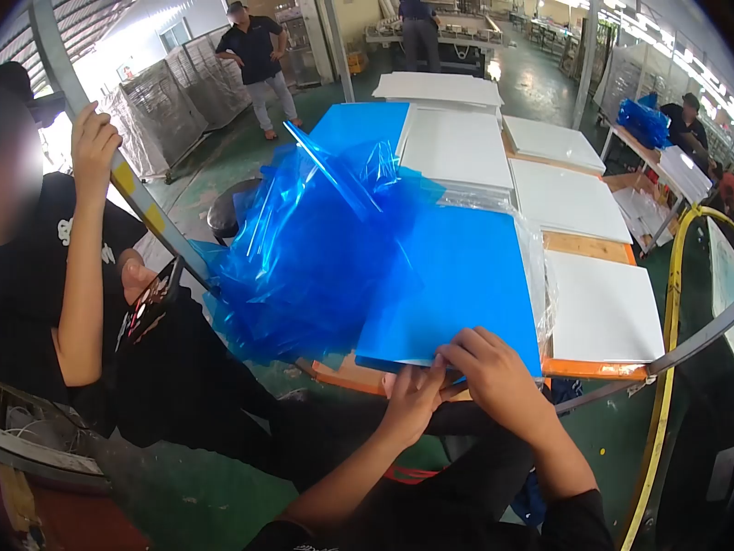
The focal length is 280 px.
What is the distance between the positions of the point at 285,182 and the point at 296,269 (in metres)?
0.165

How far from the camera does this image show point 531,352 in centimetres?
32.4

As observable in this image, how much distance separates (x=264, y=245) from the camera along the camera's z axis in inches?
17.22

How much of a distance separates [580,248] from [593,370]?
0.292 m

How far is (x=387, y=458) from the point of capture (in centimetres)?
30.1

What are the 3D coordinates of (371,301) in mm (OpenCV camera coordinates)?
(6, 37, 393)

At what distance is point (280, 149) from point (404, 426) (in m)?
0.528

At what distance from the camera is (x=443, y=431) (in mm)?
795

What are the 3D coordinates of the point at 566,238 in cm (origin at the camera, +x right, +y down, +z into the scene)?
(47.3, -9.1, 54.1)

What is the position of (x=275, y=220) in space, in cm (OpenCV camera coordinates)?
(-15.2, -9.2, 44.7)

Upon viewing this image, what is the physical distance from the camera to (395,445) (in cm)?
29.9

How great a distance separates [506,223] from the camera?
19.81 inches

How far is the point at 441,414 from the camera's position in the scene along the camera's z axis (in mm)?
782

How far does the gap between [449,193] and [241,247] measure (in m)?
0.414

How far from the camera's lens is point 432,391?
0.302 m

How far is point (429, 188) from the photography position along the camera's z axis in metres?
0.493
